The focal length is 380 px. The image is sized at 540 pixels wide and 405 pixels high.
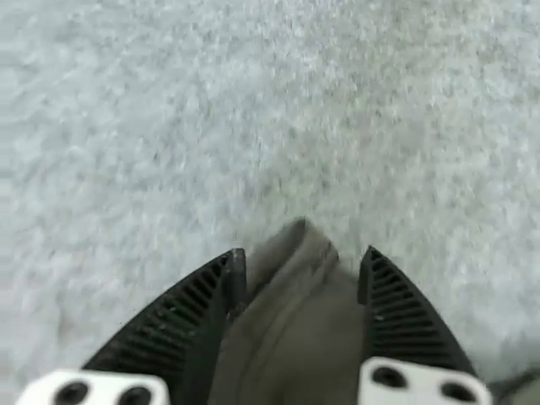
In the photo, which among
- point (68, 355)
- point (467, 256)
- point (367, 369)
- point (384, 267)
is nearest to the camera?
point (367, 369)

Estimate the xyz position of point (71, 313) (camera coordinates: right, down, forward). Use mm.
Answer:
(-70, 43, 142)

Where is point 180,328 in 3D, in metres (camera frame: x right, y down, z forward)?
(-0.019, 0.032, 0.093)

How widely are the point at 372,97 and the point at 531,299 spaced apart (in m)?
0.12

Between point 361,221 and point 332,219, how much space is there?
0.01 m

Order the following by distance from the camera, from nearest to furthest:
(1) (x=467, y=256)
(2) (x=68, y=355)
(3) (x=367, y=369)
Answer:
(3) (x=367, y=369) < (2) (x=68, y=355) < (1) (x=467, y=256)

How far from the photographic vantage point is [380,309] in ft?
0.33

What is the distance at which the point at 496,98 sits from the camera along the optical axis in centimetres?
17.3

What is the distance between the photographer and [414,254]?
0.558 feet

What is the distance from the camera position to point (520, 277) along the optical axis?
18.1 centimetres

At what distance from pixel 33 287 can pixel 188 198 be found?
0.06 metres

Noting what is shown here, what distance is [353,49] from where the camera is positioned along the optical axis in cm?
16.1

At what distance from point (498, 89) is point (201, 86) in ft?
0.43

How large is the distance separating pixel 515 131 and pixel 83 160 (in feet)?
0.61

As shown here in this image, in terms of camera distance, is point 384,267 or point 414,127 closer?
point 384,267

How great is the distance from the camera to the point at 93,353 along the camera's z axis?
0.14 m

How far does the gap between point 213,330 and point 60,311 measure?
0.07 m

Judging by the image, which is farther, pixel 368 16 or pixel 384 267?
pixel 368 16

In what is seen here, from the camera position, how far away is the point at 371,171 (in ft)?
0.54

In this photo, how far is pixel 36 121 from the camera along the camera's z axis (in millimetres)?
140

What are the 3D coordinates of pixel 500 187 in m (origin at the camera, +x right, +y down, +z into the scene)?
(0.110, -0.004, 0.176)

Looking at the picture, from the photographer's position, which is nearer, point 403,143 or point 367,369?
point 367,369

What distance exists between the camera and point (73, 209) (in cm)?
14.3
